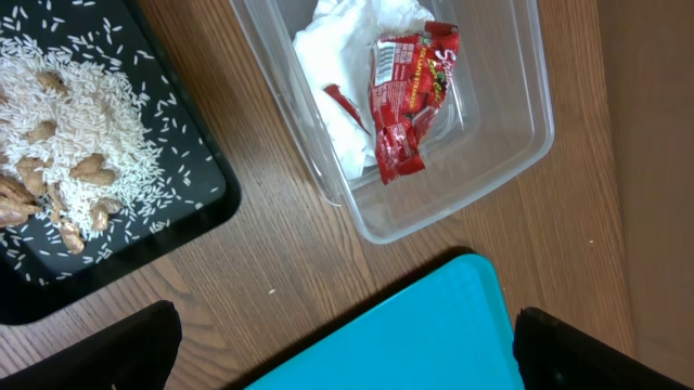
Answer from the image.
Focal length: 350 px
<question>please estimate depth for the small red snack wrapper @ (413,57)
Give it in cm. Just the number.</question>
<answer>26.7</answer>
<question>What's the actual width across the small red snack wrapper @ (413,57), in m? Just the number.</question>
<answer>0.061</answer>
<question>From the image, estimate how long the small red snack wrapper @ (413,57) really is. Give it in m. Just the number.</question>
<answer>0.120</answer>
